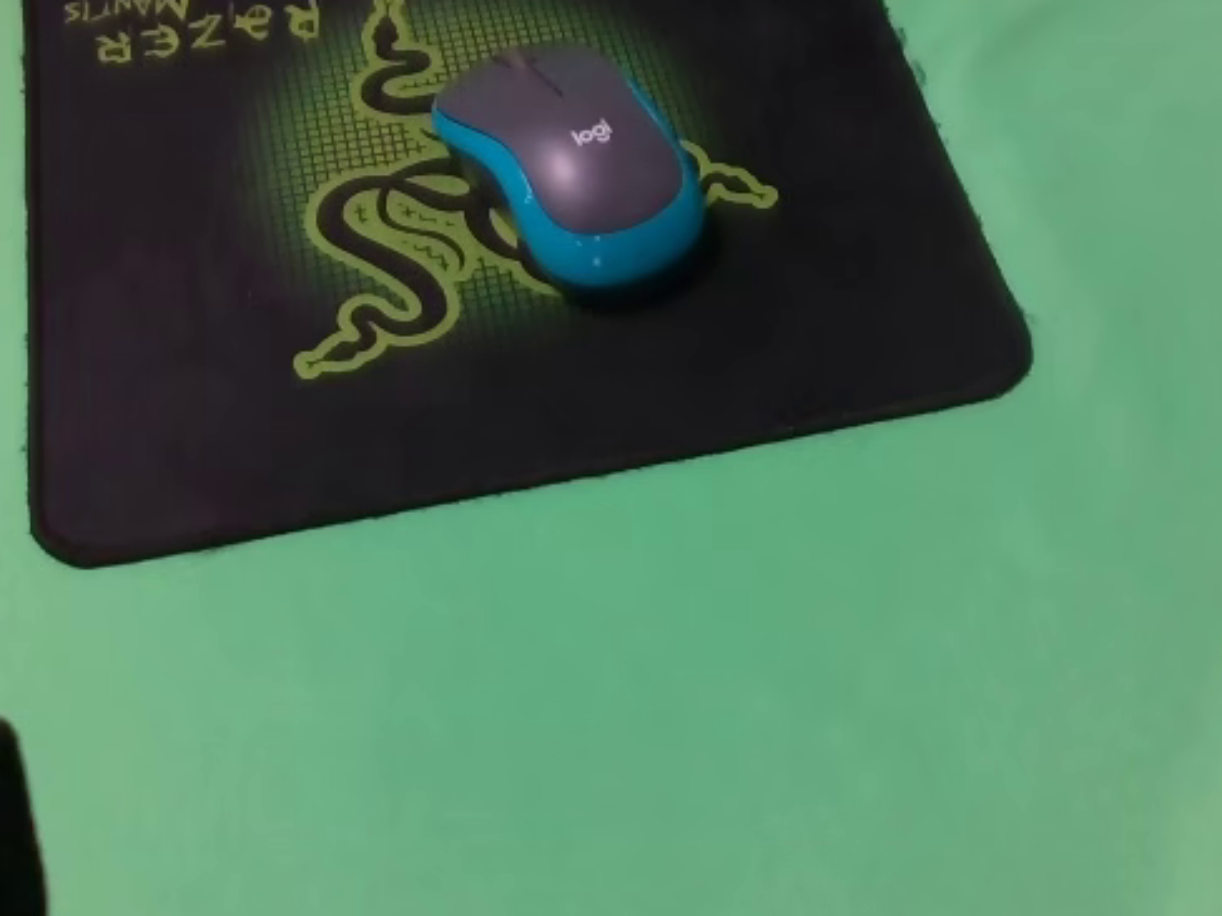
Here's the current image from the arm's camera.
Grasp planning: width of the mouse?
[a] 10.7 cm
[b] 5.1 cm
[b] 5.1 cm

